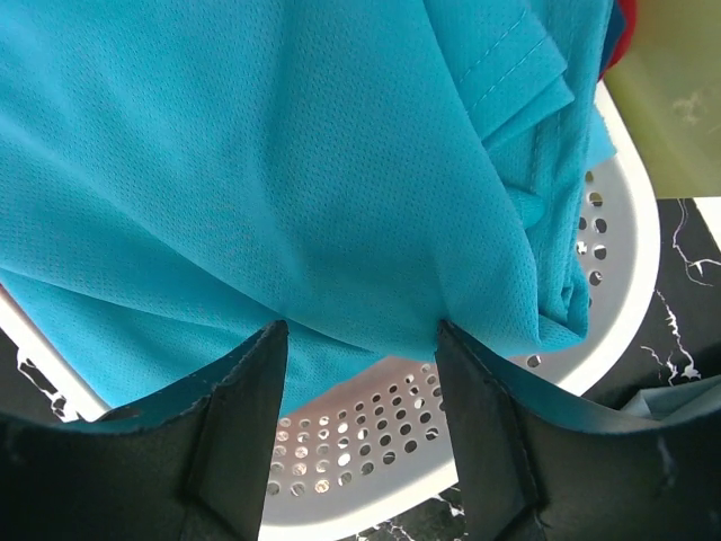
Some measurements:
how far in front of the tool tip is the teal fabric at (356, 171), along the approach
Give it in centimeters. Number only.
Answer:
1.6
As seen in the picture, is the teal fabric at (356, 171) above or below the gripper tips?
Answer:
above
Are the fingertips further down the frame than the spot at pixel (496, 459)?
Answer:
no
